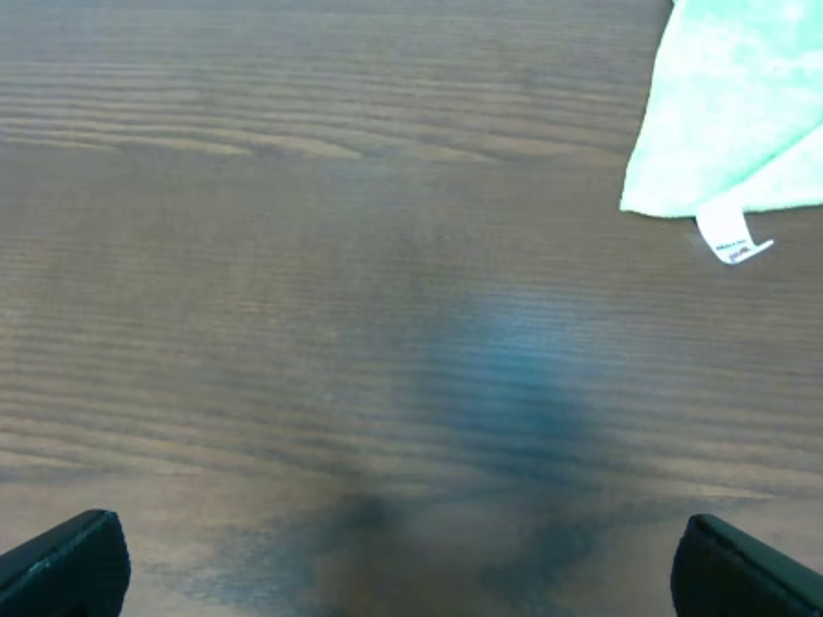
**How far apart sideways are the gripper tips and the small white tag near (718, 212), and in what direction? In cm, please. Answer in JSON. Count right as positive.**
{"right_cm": 16.6}

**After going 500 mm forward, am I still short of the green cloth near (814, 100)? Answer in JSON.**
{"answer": false}

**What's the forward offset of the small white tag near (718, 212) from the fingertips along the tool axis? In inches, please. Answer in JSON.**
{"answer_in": 9.0}

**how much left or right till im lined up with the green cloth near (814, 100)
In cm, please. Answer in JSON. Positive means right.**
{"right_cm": 24.8}

